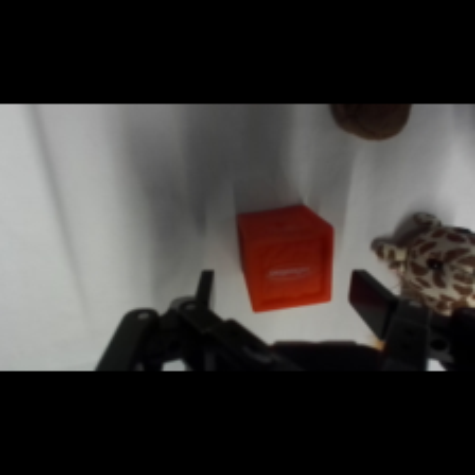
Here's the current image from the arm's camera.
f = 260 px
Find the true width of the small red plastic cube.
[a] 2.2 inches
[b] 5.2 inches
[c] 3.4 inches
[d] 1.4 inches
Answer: a
